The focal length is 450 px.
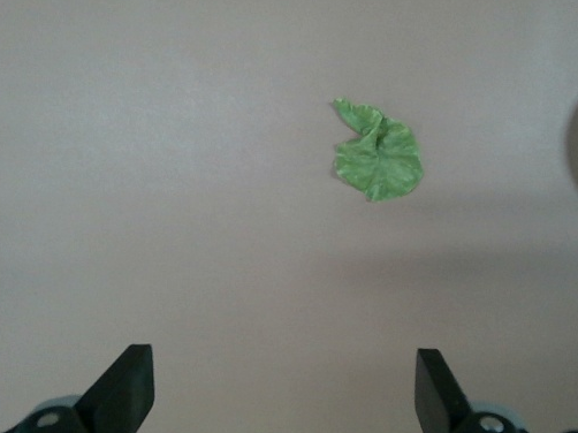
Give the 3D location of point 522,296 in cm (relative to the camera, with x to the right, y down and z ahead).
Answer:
(31.8, 10.9, 59.3)

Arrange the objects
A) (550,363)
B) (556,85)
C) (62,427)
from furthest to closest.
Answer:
(550,363), (556,85), (62,427)

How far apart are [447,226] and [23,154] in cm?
57.0

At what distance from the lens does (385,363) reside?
0.614 meters

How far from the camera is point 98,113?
0.591 metres

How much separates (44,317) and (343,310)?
16.13 inches

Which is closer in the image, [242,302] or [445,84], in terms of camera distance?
[445,84]

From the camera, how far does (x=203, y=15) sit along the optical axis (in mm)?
569

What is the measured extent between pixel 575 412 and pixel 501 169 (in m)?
0.361

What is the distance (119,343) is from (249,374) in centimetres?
18.4

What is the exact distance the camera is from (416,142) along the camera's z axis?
0.571 meters

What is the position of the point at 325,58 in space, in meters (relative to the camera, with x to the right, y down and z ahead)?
(0.047, -0.204, 0.567)

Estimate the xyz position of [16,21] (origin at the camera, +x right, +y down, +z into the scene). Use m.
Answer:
(-0.350, -0.252, 0.582)

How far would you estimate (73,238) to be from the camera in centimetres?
61.4

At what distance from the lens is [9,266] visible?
62.3 cm

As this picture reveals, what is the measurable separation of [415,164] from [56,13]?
1.644 ft

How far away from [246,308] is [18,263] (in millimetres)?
314

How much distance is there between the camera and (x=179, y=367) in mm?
630

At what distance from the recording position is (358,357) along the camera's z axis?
2.019 feet

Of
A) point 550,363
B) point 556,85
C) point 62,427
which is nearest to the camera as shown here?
point 62,427

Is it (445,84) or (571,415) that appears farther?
(571,415)

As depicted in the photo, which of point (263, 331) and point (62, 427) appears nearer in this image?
point (62, 427)

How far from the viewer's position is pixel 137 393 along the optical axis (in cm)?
14.3
